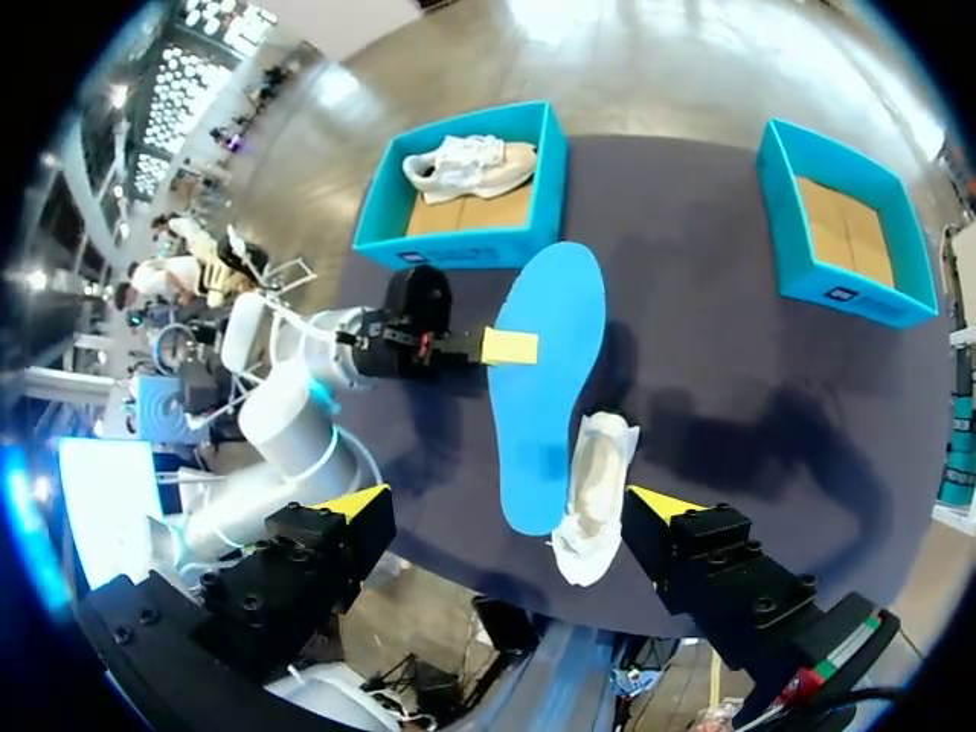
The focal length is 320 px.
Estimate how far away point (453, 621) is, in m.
1.40
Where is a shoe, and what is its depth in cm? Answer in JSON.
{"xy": [482, 166], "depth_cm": 51.9}
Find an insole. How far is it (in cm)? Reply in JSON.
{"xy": [557, 296], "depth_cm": 24.6}
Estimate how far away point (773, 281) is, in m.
0.39
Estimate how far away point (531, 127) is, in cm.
47.6
